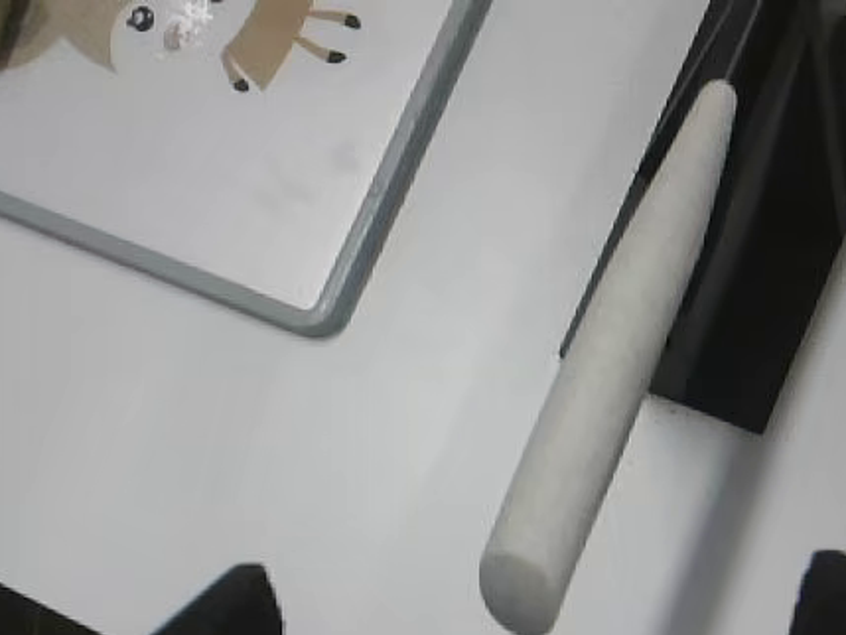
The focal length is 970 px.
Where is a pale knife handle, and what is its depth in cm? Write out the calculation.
Position in the image: (604, 379)
Endpoints: (504, 624), (720, 81)
Size in pixels = √((720 − 504)² + (624 − 81)²) = 584 px
Actual size ≈ 12.8 cm
Depth = focal length × actual size / size in pixels = 970 × 12.8 / 584 = 21.3 cm
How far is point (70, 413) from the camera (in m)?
0.37
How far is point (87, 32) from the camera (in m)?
0.39
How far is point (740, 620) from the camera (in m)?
0.33
